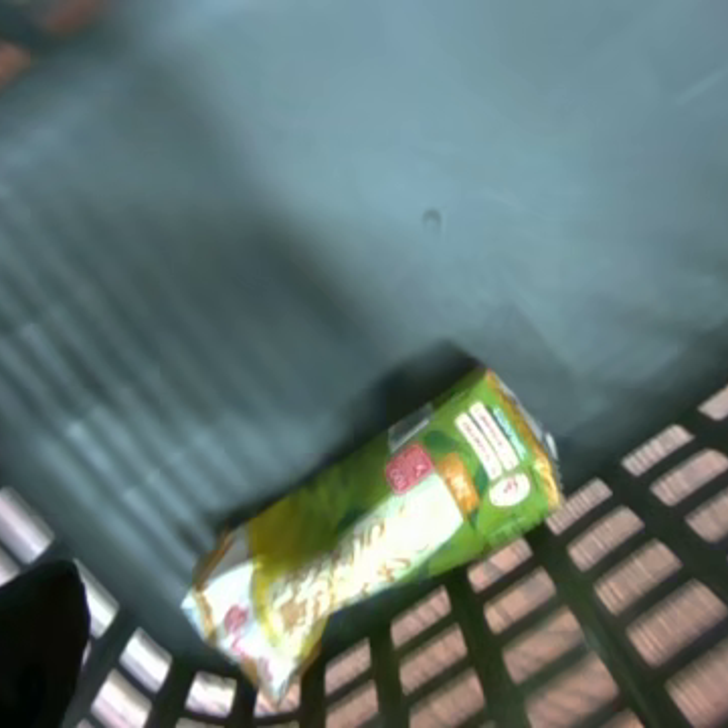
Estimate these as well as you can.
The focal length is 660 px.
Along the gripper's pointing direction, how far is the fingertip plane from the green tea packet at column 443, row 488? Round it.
4 inches
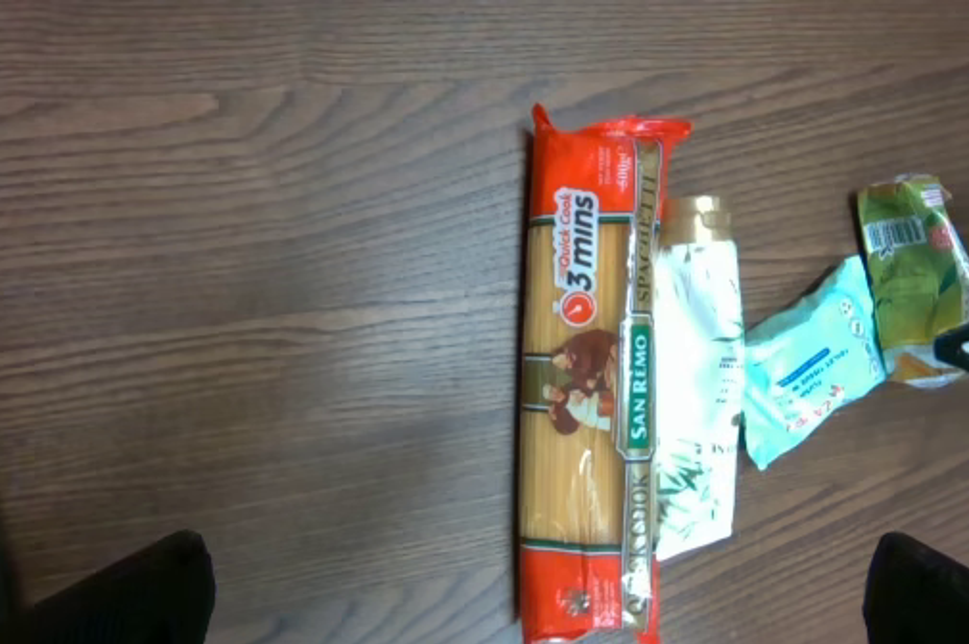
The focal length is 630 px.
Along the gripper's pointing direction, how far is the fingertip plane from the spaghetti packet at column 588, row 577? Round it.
7 inches
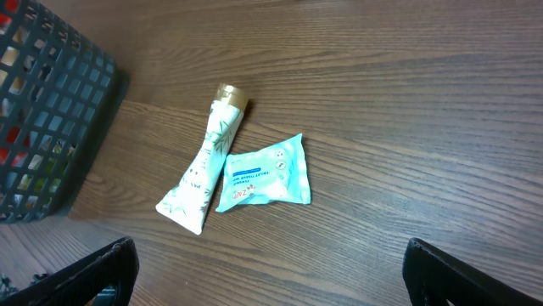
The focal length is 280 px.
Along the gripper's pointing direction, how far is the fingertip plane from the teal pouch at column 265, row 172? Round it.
9 inches
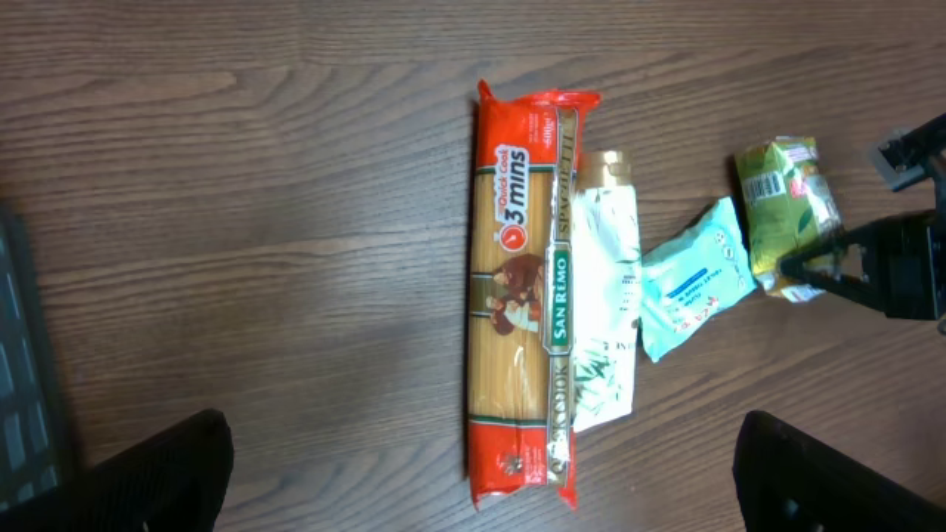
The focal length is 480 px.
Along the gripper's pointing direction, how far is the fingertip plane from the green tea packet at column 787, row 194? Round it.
12 inches
